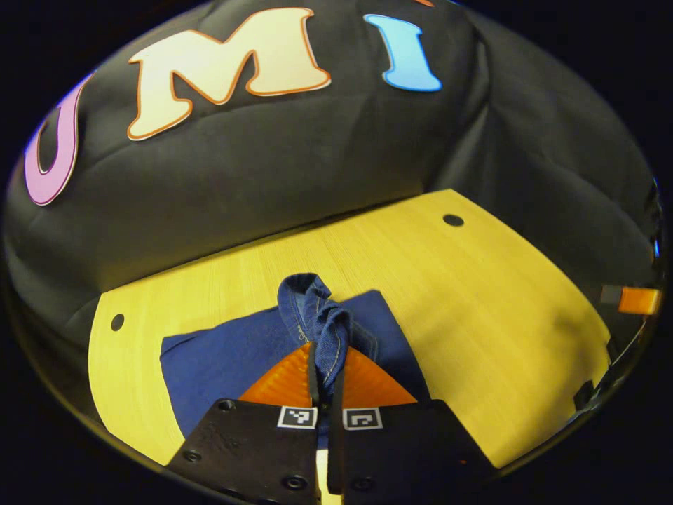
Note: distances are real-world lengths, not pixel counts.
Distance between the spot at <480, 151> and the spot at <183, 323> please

Around 90.9cm, point to point.

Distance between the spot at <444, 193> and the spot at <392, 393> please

Around 63.1cm, point to point.

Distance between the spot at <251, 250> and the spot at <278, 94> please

Around 34.5cm, point to point.

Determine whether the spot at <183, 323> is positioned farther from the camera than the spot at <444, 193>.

No

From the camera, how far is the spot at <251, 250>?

Roughly 44.0cm from the viewpoint.

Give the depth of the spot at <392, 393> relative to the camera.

8.3cm, roughly.

